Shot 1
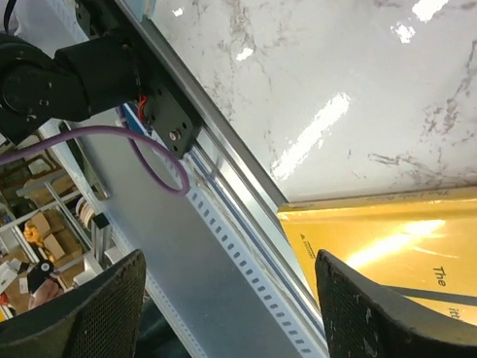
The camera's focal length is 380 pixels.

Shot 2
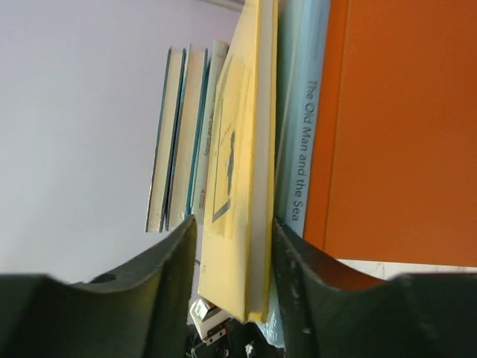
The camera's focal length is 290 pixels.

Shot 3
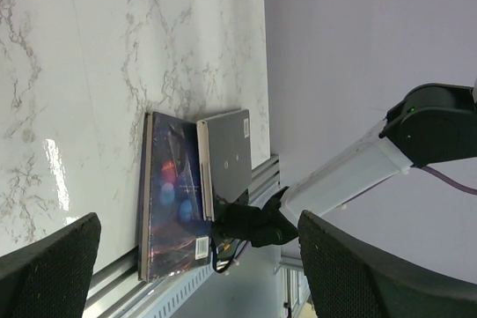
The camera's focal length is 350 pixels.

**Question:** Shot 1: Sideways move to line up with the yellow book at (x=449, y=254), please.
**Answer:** 111mm right

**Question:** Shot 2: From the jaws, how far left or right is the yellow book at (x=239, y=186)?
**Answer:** 3mm right

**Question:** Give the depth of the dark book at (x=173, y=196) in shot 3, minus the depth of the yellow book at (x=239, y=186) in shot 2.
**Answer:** 315mm

